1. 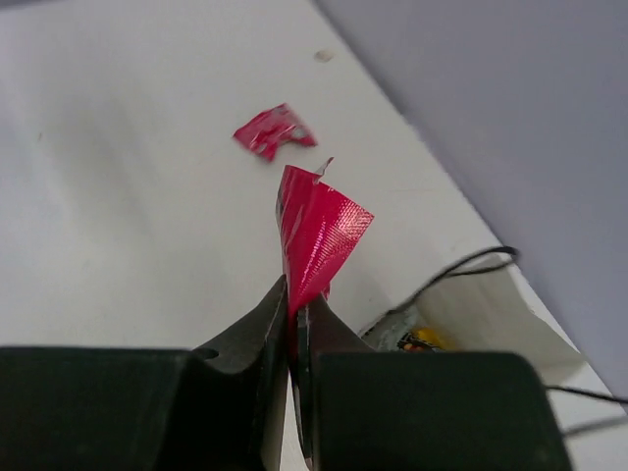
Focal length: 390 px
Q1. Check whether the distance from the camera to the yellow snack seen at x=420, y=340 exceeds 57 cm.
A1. No

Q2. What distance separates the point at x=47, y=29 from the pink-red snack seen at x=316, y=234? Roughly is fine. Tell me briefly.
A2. My estimate is 70 cm.

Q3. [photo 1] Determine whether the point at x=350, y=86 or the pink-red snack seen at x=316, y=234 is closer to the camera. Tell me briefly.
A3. It looks like the pink-red snack seen at x=316, y=234 is nearer.

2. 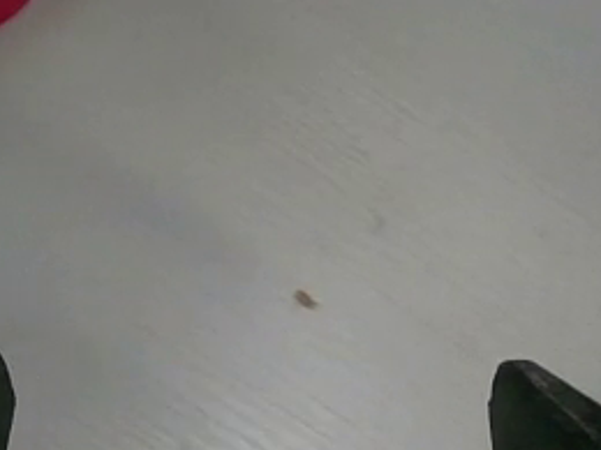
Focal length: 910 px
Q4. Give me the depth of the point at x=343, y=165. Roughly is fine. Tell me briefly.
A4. 25 cm from the camera.

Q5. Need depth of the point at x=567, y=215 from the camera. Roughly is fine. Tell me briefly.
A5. It's 27 cm away.

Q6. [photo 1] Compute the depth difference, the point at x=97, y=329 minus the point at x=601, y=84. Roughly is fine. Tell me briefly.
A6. 7 cm more distance.

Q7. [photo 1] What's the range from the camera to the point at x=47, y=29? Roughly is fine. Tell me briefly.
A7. That's 58 cm.

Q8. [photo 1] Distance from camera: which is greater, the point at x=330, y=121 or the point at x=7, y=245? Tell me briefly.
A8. The point at x=330, y=121 is the more distant one.

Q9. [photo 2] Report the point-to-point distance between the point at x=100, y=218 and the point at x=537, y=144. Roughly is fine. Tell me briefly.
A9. ~12 cm

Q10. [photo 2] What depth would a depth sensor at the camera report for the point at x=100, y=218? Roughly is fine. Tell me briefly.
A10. About 24 cm from the camera.

